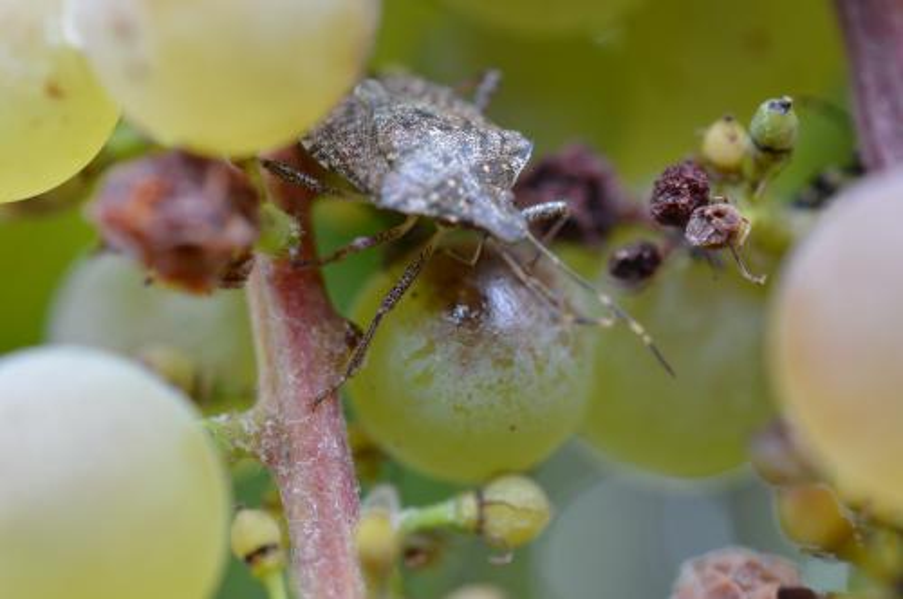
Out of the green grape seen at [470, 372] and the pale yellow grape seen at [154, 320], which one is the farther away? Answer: the pale yellow grape
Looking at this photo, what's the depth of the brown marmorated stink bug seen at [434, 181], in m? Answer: Looks like 0.125 m.
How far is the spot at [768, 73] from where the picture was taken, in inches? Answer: Maybe 5.6 in.
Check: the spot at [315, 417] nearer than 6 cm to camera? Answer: no
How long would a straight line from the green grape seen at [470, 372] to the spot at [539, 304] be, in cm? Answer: About 0.7 cm.
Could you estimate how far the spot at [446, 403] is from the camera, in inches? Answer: It's roughly 4.6 in from the lens.
